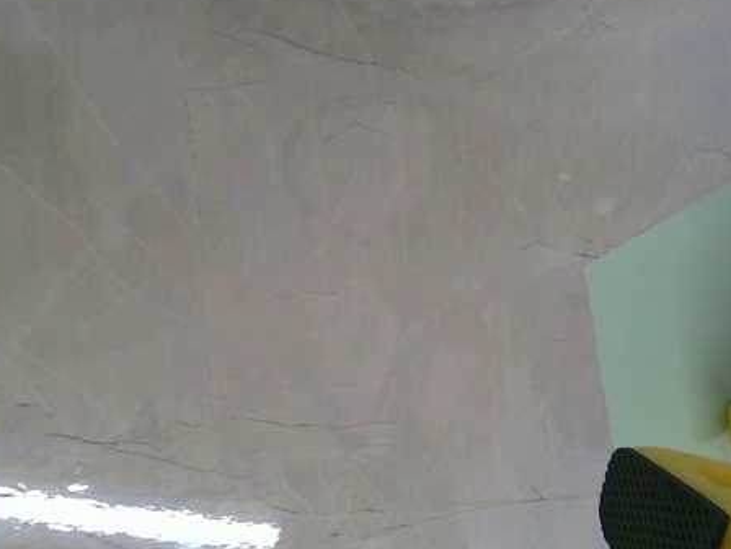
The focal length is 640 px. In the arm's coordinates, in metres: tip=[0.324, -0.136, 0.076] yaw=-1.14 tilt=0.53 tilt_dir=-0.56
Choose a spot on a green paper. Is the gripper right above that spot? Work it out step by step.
Green paper: pixel (704, 301)
Going straight down, the gripper lands at: (170, 355)
Gap right in the image: about 0.189 m
Gap up in the image: about -0.010 m, ignoring height (the point only appears above the landing spot because of the viewpoint)
Image right, in the arm's axes = (cos(yaw), sin(yaw)) = (cos(-1.14), sin(-1.14)) = (0.418, -0.909)
Image up, in the arm's axes = (-sin(yaw), cos(yaw)) = (0.909, 0.418)
Move = gap right * image right + gap up * image up = 0.189 * (0.418, -0.909) + (-0.010) * (0.909, 0.418) = (0.070, -0.176) m
New position = tip + move = (0.324, -0.136) + (0.070, -0.176) = (0.394, -0.312) m
Length of the move = sqrt(0.070^2 + (-0.176)^2) = 0.189 m
Lined up (within 0.02 m)? 0.189 >= 0.02, so no
